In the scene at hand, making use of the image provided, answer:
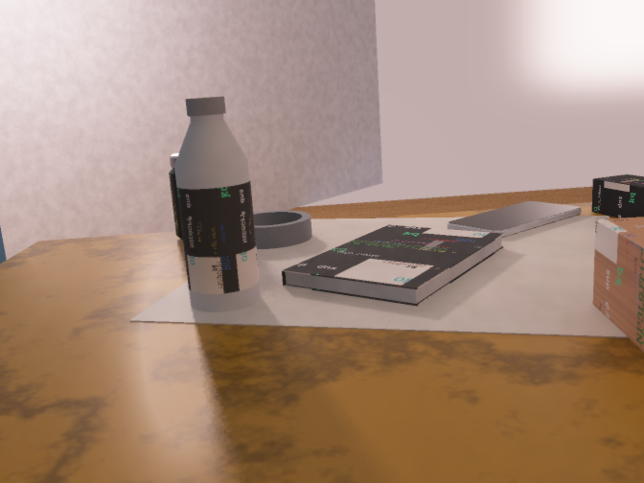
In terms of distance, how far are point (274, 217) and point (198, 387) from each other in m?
0.416

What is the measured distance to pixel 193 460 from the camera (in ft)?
1.031

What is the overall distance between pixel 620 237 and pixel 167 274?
0.407 metres

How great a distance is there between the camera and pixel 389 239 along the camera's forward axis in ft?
2.162

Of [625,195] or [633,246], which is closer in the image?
[633,246]

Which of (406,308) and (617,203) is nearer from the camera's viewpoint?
(406,308)

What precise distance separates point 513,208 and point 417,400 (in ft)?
1.602

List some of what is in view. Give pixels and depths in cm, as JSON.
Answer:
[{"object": "book", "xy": [395, 264], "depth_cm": 56.9}, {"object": "bottle", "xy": [216, 212], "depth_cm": 50.1}]

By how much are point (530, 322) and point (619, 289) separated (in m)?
0.061

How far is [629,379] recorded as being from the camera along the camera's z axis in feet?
1.207

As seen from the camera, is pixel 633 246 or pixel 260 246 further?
pixel 260 246

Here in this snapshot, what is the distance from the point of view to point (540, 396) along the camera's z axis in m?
0.355

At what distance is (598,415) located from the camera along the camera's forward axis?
0.332 meters

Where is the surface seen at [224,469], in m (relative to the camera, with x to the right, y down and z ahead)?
(-0.045, 0.106, 0.305)

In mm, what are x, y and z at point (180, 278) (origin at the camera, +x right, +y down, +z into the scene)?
(-135, 35, 624)

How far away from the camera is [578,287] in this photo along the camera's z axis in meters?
0.523

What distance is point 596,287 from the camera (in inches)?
18.58

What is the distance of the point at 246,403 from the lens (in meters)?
0.367
